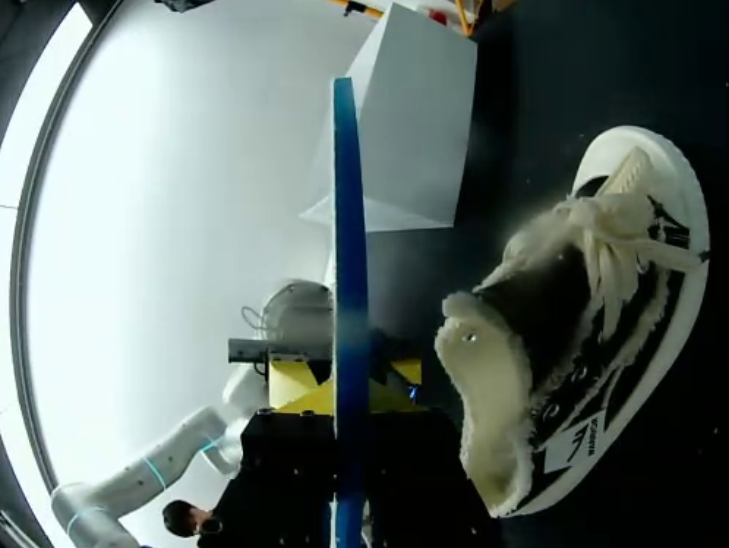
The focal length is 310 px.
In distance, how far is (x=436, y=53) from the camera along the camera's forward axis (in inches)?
12.69

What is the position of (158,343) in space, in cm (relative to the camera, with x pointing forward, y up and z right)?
(133.7, -36.9, -107.5)

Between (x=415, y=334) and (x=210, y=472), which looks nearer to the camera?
(x=415, y=334)

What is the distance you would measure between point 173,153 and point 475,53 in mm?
1475

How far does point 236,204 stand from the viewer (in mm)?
1389

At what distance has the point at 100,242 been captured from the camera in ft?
3.894

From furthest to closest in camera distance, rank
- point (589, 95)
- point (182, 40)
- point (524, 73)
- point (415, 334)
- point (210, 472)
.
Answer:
1. point (210, 472)
2. point (182, 40)
3. point (415, 334)
4. point (524, 73)
5. point (589, 95)

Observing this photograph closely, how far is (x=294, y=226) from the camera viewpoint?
1.483 metres

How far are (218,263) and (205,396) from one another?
74.3cm

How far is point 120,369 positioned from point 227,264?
2.982ft

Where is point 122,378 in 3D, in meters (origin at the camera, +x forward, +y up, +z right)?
(1.269, -0.594, -1.351)

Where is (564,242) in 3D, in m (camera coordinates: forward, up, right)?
(0.117, 0.014, 0.090)

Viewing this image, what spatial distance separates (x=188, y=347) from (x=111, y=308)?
49.6 centimetres

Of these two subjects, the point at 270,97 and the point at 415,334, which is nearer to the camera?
the point at 415,334

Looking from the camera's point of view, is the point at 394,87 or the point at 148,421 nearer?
the point at 394,87

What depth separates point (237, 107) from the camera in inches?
51.88

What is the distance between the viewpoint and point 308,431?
0.243 ft

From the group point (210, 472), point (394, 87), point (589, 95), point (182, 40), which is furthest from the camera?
point (210, 472)

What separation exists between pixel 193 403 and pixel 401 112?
1.734m

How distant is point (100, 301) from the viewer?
3.975 feet

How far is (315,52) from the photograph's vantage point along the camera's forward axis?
137.2 cm

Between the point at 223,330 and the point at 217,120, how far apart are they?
1072 millimetres

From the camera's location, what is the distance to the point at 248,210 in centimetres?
141.0
